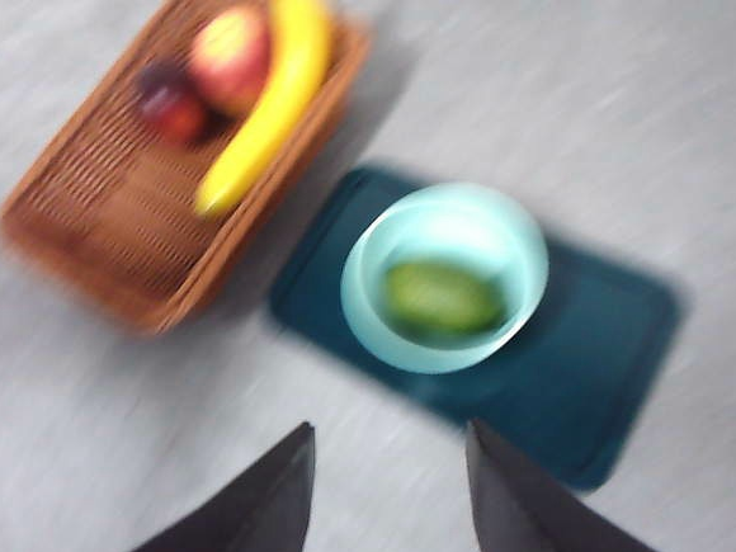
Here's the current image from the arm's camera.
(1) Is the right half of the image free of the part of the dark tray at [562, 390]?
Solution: no
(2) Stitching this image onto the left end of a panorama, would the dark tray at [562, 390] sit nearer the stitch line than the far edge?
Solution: yes
